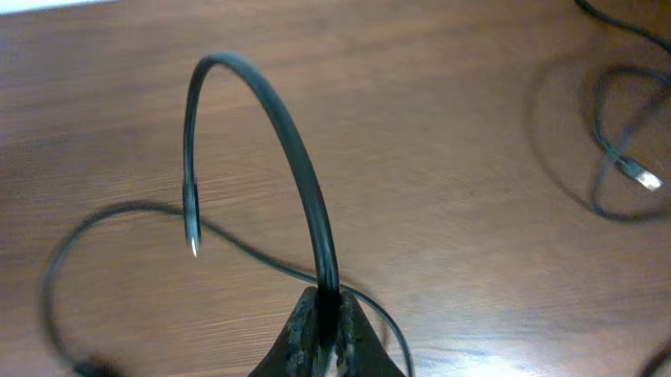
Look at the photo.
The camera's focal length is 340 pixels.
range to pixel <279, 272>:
0.320 m
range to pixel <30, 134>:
0.342 m
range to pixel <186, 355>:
0.306 m
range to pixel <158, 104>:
0.349 m
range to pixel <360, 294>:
0.317 m
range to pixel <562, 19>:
0.373 m
